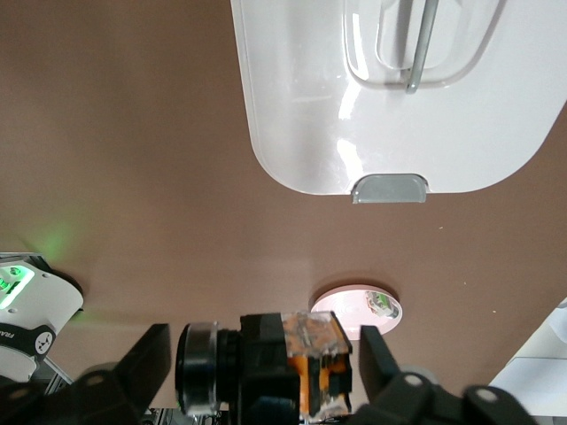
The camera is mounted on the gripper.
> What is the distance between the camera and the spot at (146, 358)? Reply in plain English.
The spot at (146, 358) appears at a camera distance of 12.6 centimeters.
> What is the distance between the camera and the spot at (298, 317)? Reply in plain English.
The spot at (298, 317) appears at a camera distance of 15.6 centimeters.
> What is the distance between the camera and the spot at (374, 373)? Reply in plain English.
The spot at (374, 373) appears at a camera distance of 12.8 centimeters.
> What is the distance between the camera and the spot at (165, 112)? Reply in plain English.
The spot at (165, 112) appears at a camera distance of 42.6 centimeters.
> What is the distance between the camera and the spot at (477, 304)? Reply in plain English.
The spot at (477, 304) appears at a camera distance of 67.7 centimeters.
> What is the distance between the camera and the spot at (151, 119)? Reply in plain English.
The spot at (151, 119) appears at a camera distance of 43.3 centimeters.
